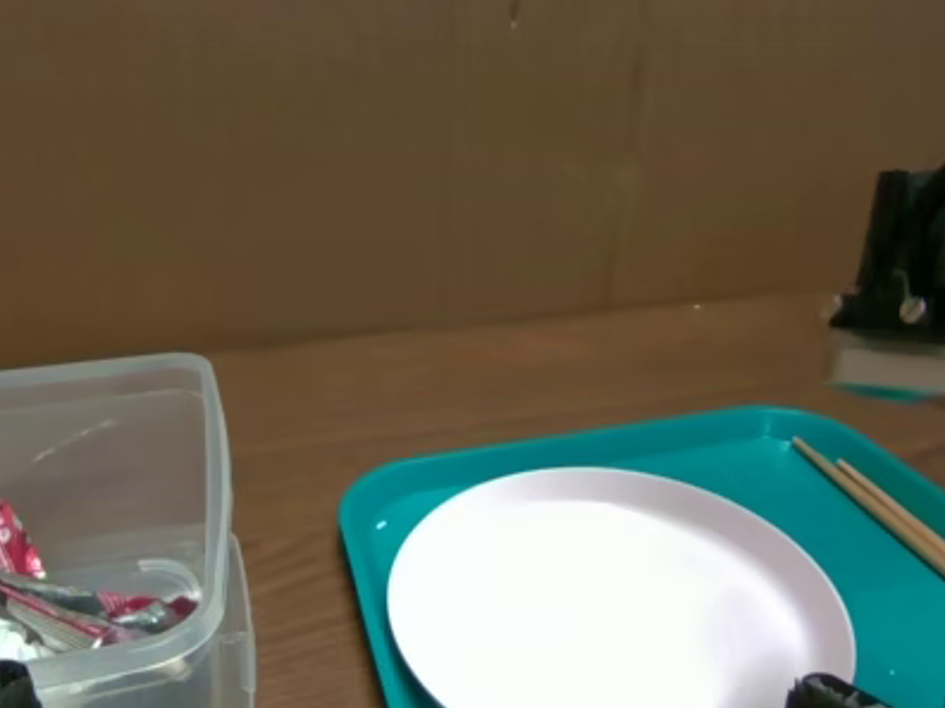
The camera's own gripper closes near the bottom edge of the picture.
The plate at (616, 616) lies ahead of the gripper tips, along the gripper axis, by 0.197 meters.
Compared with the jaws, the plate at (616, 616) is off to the right.
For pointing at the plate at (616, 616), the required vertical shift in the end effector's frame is down.
